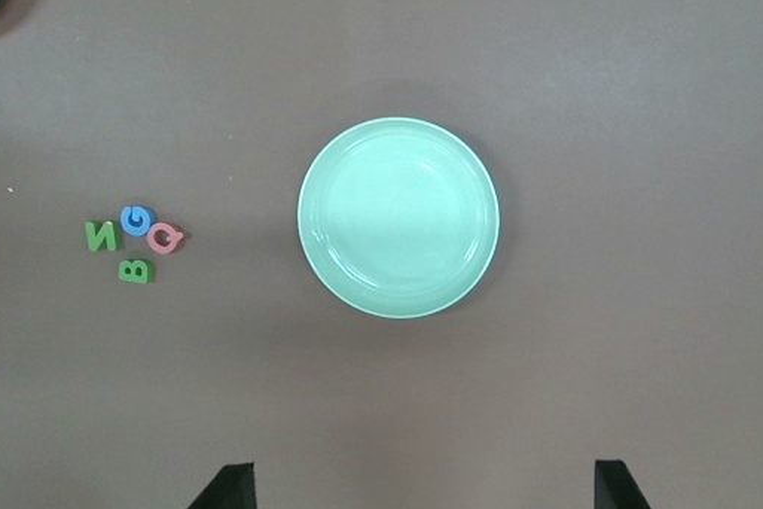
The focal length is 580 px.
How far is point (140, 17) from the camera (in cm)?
56.1
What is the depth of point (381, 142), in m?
0.569
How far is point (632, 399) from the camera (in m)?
0.616
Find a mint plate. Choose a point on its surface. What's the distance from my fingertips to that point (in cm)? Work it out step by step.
Where the fingertips would meet: at (425, 472), depth ≈ 16.4 cm
Mint plate: at (399, 219), depth ≈ 58.4 cm
Ahead = object depth - fingertip depth = 58.4 - 16.4 = 42.0 cm
Right of the fingertips ≈ -5.4 cm
Down from the fingertips ≈ -10.4 cm
Total distance = sqrt(ahead^2 + right^2 + down^2) = sqrt(42.0^2 + (-5.4)^2 + (-10.4)^2) = 43.6 cm
